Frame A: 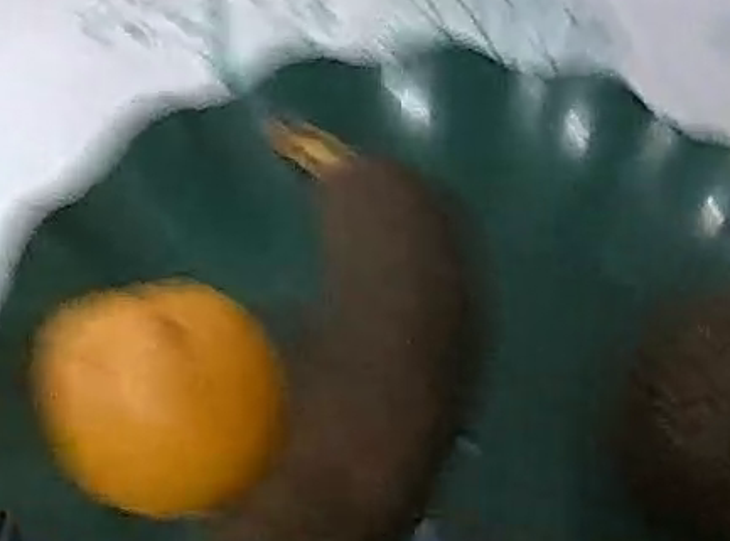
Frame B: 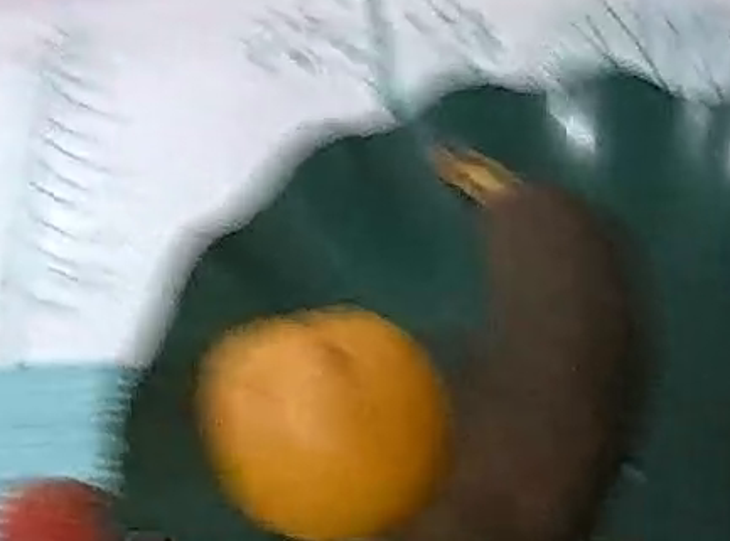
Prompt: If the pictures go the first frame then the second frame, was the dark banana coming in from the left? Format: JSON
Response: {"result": "yes"}

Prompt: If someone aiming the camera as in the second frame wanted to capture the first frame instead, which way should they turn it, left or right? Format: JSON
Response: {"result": "right"}

